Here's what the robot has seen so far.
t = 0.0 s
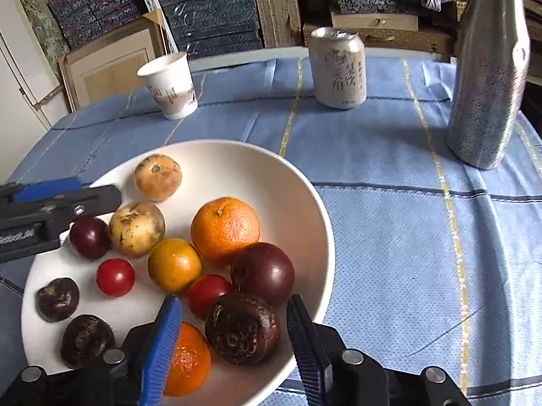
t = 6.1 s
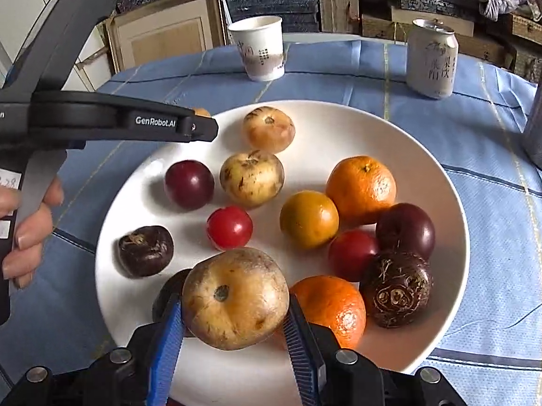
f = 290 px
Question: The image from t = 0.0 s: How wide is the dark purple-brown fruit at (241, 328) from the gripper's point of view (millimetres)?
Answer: 37

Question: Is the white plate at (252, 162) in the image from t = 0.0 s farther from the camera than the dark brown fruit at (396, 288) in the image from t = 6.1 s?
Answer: Yes

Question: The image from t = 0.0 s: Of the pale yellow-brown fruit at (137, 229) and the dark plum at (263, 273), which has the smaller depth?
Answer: dark plum

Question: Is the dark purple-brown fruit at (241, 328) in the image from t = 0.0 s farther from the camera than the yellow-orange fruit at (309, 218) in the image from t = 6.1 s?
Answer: No

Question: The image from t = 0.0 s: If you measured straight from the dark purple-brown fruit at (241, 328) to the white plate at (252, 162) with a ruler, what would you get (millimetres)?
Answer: 146

